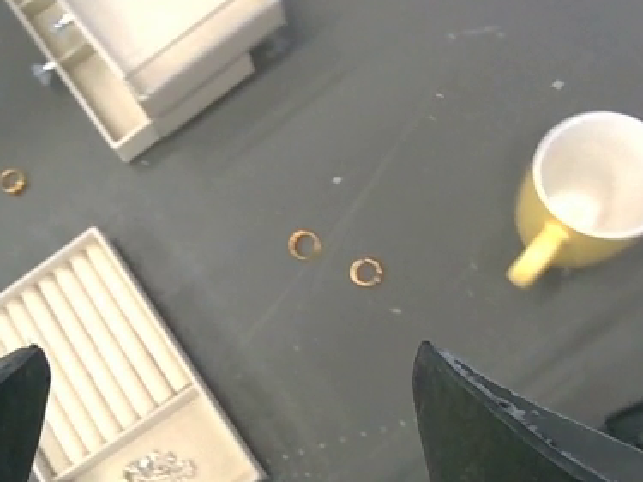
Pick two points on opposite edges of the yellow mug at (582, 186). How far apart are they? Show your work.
True size ≈ 8.6 cm
Edge pixels: (560, 123), (607, 256)
Apparent size = sqrt((607 - 560)^2 + (256 - 123)^2) = 141 px
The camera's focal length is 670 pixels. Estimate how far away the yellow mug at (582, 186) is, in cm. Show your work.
Distance from the camera = focal length * true size / apparent size = 670 * 8.6 / 141 = 40.9 cm
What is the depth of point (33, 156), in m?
0.58
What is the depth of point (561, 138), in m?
0.41
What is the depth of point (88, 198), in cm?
56.1
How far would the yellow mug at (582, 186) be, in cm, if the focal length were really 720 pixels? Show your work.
Distance from the camera = focal length * true size / apparent size = 720 * 8.6 / 141 = 43.9 cm
